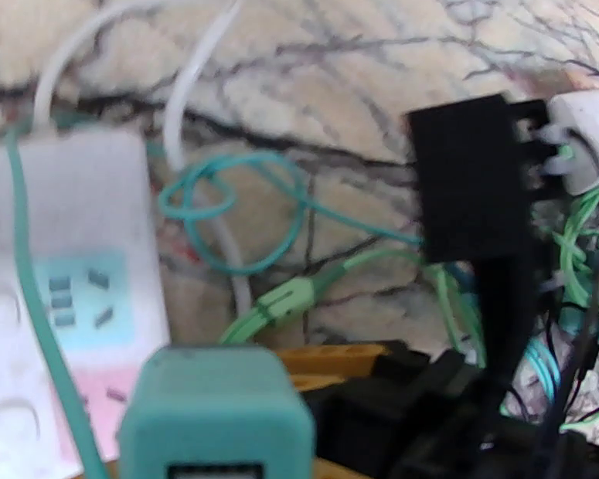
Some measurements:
- Camera distance of the spot at <117, 84>? (Unit: millimeters)
- 207 millimeters
- How much farther than the spot at <157, 178> is the spot at <540, 42> from the camera? (Unit: millimeters)
- 87 millimeters
- How far does the camera sit from the spot at <325, 89>? (Unit: millimeters)
- 238 millimeters
